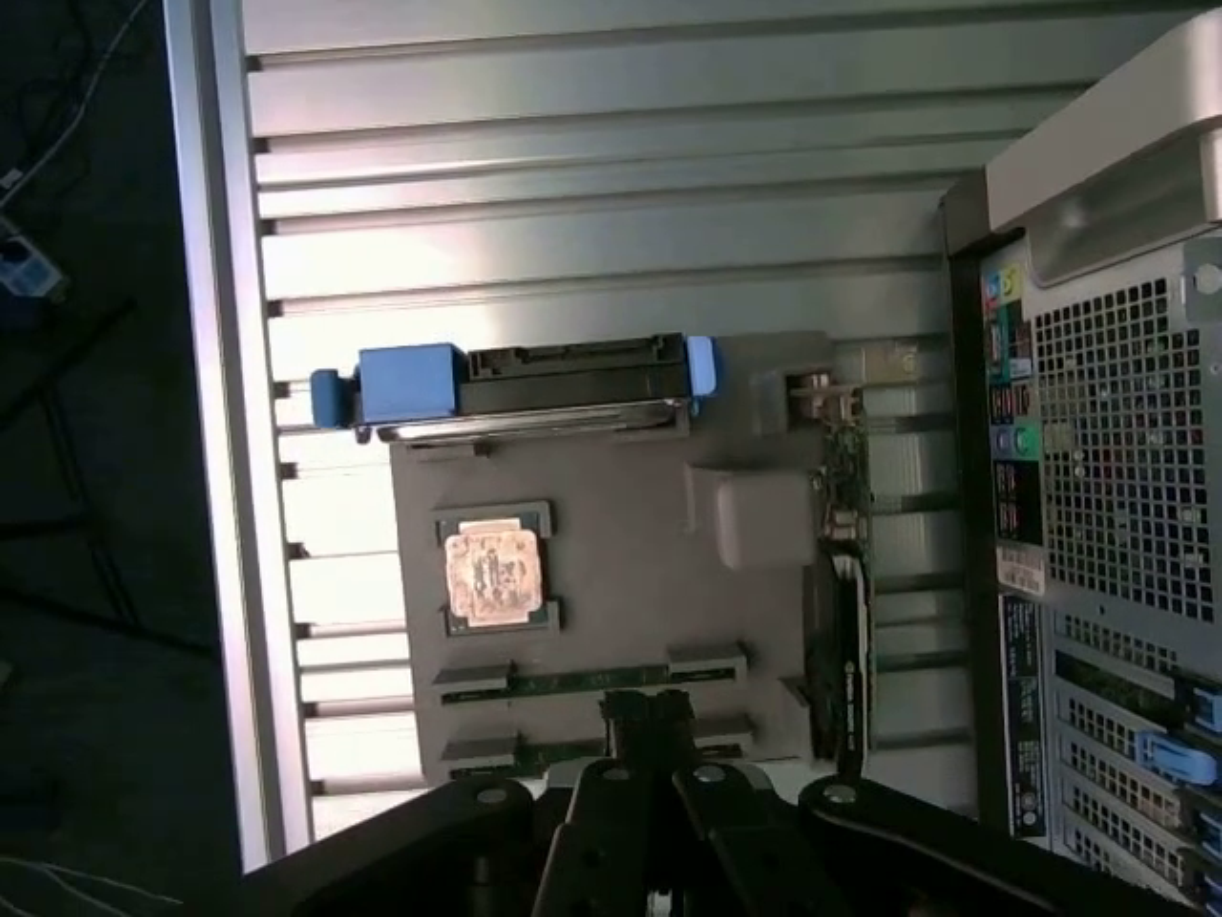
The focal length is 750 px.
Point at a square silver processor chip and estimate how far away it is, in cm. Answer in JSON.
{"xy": [493, 572], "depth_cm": 34.9}
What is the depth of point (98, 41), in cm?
117.0
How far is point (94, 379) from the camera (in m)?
1.161
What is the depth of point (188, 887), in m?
1.211
